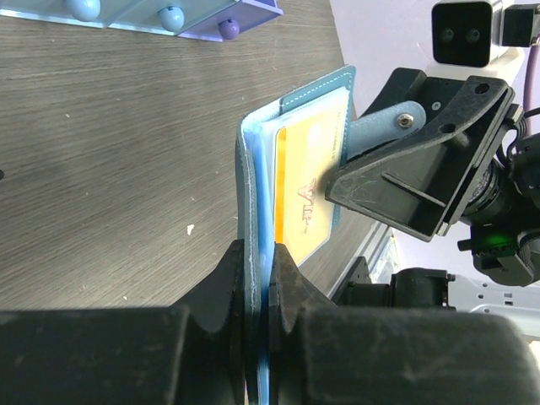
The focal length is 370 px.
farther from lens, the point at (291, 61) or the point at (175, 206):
the point at (291, 61)
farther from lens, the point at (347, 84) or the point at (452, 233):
the point at (452, 233)
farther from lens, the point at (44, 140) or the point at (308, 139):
the point at (44, 140)
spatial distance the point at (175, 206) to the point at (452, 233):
64.9 cm
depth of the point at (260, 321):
9.7 cm
